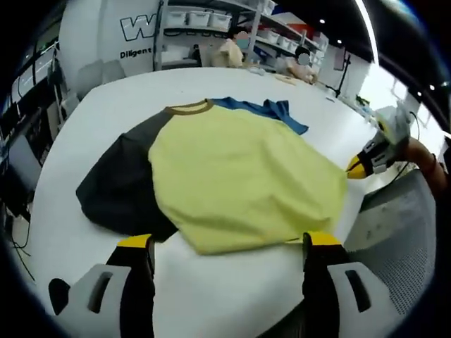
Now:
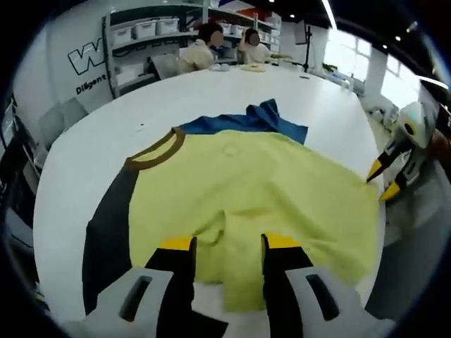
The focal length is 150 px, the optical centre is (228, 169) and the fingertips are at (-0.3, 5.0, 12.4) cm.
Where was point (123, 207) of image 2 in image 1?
[155, 131]
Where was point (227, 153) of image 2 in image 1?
[239, 123]
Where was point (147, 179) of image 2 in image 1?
[178, 121]
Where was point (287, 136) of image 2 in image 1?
[287, 125]
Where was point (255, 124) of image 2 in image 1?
[267, 113]
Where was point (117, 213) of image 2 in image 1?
[149, 133]
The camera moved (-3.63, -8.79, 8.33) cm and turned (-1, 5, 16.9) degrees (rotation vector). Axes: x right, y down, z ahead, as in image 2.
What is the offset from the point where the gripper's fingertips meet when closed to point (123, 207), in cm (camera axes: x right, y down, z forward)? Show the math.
Same point in image 1: (155, 131)
Lens distortion: too large to triangulate
Depth ≈ 17.3 cm
Right of the camera ≈ -15.3 cm
Down from the camera ≈ 5.6 cm
Offset = (right, down, depth) − fingertips = (-15.3, 5.6, 17.3) − (-0.3, 5.0, 12.4) = (-15.0, 0.6, 4.9) cm
Is that point where the fingertips would close? no
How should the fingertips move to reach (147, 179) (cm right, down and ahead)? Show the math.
Same point in image 1: (178, 121)
Lens distortion: too large to triangulate
Depth ≈ 21.1 cm
Right of the camera ≈ -12.8 cm
Down from the camera ≈ 1.7 cm
Offset = (right, down, depth) − fingertips = (-12.8, 1.7, 21.1) − (-0.3, 5.0, 12.4) = (-12.5, -3.3, 8.7) cm
Is that point where the fingertips would close? no
